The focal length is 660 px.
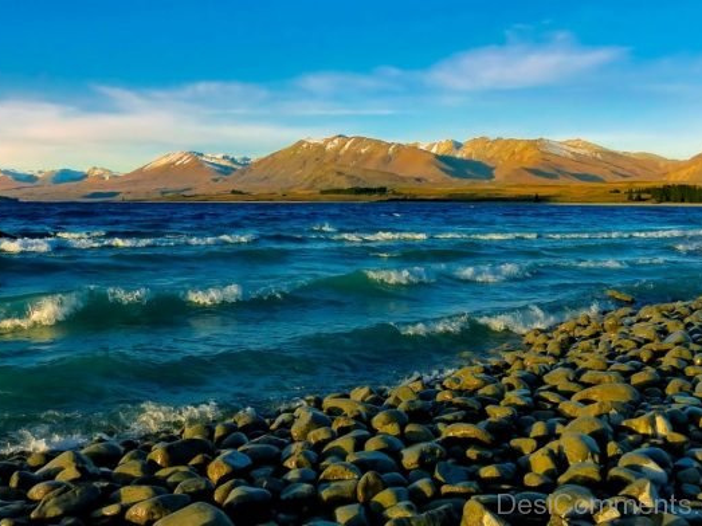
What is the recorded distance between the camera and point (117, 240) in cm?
3604

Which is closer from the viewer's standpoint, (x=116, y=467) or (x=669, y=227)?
(x=116, y=467)

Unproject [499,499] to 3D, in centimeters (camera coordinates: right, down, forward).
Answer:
(116, 185, 515)

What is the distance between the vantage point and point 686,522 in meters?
4.72

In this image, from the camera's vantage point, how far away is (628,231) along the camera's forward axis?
53133 millimetres

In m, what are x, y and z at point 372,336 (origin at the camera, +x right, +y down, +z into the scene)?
(0.45, 1.52, 13.81)

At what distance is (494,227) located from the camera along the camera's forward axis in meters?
59.1

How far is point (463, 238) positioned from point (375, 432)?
3756 centimetres

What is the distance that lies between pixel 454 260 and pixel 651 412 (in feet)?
73.8

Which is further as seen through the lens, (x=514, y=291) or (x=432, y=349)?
(x=514, y=291)

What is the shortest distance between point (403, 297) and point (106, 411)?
37.3 feet

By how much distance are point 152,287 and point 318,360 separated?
311 inches

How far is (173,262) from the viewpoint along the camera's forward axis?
2667 centimetres

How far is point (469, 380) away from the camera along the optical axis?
9.26 metres

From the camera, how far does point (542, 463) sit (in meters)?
5.94

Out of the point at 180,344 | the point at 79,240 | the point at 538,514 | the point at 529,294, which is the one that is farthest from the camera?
the point at 79,240

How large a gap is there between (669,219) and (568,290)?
2360 inches

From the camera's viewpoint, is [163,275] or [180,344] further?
[163,275]

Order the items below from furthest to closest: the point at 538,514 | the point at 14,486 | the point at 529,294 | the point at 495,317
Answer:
the point at 529,294 → the point at 495,317 → the point at 14,486 → the point at 538,514

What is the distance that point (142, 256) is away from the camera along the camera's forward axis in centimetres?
2768

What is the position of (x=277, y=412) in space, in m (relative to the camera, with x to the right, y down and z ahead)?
(-0.99, 2.00, 8.88)

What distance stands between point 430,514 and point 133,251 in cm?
2923

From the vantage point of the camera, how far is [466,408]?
313 inches
